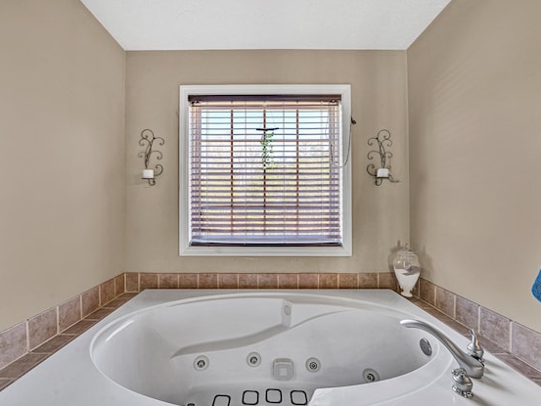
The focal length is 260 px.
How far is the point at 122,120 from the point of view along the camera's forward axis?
1822mm

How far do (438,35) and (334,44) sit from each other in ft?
1.99

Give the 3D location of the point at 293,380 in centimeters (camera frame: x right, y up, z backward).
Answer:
(14, -101, -150)

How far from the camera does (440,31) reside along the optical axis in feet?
4.77

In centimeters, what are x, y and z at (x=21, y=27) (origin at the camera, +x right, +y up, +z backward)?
(-98, 69, -107)

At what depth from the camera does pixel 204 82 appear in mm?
1848

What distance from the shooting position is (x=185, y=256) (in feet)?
6.02

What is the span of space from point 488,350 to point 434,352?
0.19 meters

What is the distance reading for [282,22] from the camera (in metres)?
1.54

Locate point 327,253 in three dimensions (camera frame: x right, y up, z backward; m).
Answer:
(0.39, -0.35, -1.79)

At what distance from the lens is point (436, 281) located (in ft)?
4.94

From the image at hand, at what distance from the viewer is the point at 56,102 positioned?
1247mm

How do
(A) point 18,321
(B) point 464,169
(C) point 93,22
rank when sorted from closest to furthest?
(A) point 18,321 < (B) point 464,169 < (C) point 93,22

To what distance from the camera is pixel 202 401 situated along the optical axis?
1.41m

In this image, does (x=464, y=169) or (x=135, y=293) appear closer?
(x=464, y=169)

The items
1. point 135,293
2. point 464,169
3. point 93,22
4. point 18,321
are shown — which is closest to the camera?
point 18,321

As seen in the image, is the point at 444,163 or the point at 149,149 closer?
the point at 444,163

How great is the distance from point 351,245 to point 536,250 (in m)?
0.96

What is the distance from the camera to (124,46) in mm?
1811

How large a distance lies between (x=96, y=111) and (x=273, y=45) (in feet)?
3.84

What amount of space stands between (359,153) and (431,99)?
1.67 feet

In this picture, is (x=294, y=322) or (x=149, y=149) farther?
(x=149, y=149)

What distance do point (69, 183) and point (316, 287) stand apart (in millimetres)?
1533
